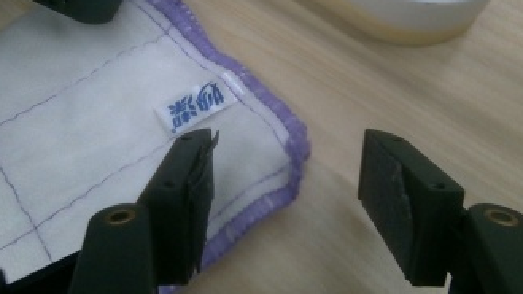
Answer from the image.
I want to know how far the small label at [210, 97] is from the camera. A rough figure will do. roughly 12 centimetres
